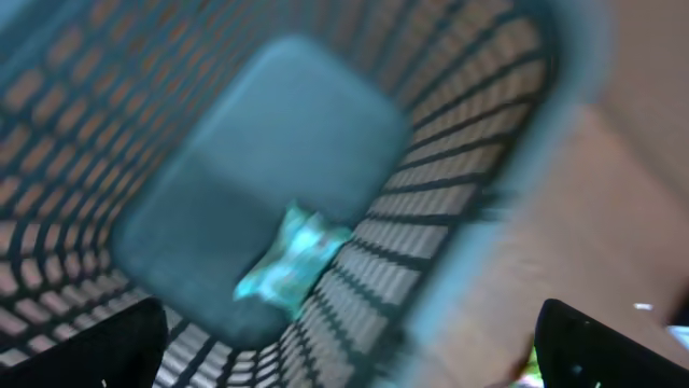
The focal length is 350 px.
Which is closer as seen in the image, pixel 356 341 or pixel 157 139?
pixel 356 341

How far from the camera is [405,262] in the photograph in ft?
0.783

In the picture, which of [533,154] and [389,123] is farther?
[389,123]

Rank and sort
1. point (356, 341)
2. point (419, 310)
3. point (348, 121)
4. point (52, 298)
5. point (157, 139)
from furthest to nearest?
point (348, 121) > point (157, 139) > point (52, 298) > point (356, 341) > point (419, 310)

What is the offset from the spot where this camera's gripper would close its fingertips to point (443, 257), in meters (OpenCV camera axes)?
(0.056, 0.001, 0.103)

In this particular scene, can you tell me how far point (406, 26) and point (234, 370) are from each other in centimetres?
38.4

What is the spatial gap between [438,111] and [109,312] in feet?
1.243

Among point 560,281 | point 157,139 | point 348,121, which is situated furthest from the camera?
point 560,281

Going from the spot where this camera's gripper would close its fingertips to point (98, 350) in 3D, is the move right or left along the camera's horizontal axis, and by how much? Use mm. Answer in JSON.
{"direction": "left", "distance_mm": 48}

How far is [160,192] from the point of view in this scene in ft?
1.339

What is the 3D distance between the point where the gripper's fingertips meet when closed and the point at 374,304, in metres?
0.150

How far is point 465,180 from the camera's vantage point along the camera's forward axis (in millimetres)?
238

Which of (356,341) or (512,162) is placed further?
(356,341)

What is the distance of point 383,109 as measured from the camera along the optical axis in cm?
44.9

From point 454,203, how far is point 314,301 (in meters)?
0.209

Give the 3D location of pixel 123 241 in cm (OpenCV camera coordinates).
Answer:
(-25.2, 5.3, 39.2)

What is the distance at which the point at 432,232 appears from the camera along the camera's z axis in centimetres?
23.3

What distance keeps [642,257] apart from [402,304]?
0.534 meters

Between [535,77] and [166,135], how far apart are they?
0.359 m

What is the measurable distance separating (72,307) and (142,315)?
0.284 meters

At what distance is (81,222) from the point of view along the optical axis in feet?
1.111

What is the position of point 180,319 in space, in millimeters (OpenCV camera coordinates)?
(-184, 138, 387)

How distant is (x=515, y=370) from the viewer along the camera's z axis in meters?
0.483

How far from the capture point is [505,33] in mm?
249

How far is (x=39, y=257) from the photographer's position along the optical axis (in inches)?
11.79

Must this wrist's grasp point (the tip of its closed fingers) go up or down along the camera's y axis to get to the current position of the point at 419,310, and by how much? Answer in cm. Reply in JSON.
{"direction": "down", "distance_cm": 2.6}

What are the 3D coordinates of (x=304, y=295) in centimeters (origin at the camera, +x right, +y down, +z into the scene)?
(-4.7, 11.5, 39.9)
